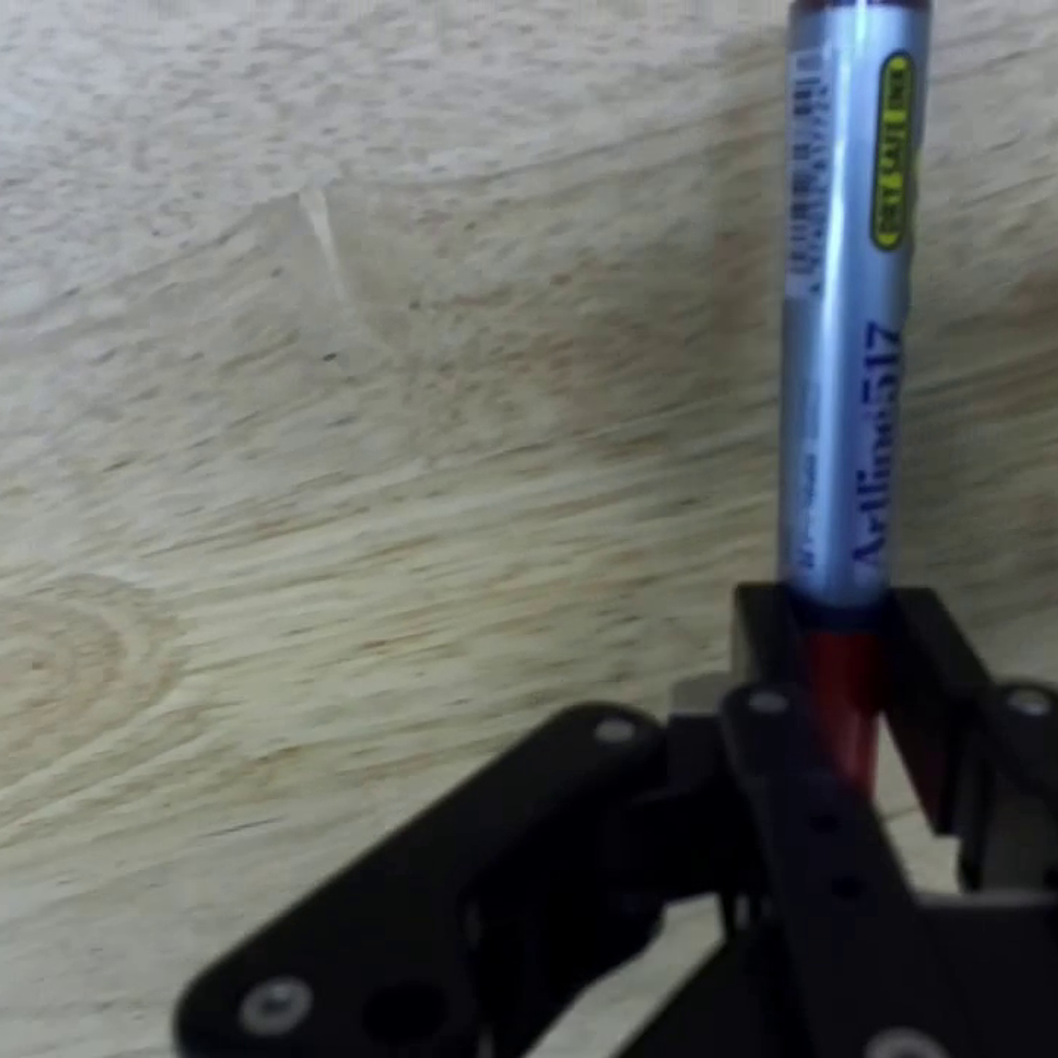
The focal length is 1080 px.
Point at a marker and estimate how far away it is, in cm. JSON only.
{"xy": [861, 225], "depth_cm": 14.4}
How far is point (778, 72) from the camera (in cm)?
17.2
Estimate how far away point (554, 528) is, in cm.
19.9
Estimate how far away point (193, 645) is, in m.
0.205
